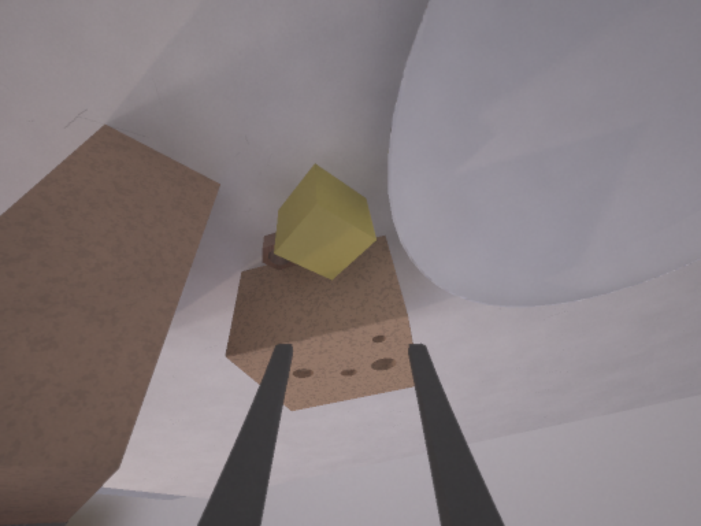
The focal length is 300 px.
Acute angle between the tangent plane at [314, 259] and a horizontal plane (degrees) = 0
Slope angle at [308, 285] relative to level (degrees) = 90
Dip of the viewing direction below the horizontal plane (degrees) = 44
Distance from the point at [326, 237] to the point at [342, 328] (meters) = 0.044
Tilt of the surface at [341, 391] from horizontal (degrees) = 0
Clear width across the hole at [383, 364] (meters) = 0.015
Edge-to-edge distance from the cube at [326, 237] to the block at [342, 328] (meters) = 0.009
